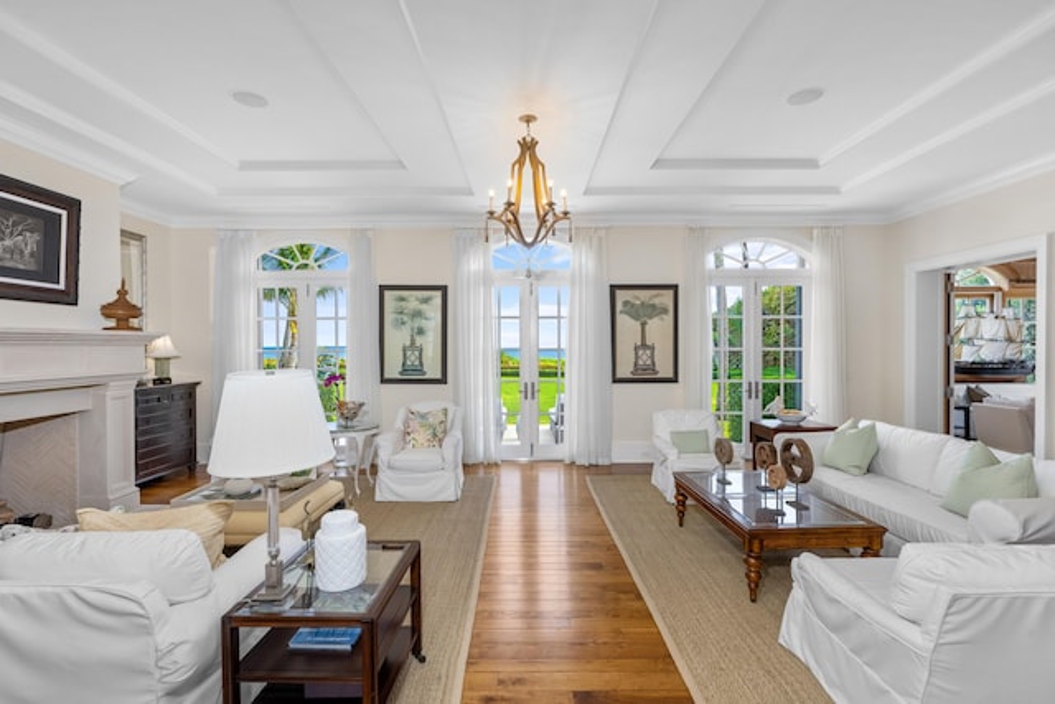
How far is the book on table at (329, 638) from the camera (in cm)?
202.9
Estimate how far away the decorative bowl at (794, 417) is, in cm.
567.6
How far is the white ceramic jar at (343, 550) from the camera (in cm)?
204.3
